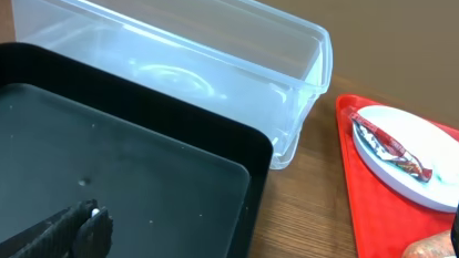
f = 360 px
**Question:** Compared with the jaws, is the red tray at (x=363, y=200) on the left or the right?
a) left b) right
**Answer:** b

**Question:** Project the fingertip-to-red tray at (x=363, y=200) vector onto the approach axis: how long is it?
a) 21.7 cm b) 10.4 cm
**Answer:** a

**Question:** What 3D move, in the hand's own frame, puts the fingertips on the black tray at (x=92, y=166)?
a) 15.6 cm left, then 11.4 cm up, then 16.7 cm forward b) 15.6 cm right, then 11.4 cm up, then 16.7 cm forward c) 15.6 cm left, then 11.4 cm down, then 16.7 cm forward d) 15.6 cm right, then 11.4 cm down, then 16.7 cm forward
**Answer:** c

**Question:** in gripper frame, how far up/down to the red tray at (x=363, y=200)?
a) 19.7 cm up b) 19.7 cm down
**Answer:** b

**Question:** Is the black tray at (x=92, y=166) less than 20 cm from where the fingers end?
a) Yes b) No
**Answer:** b

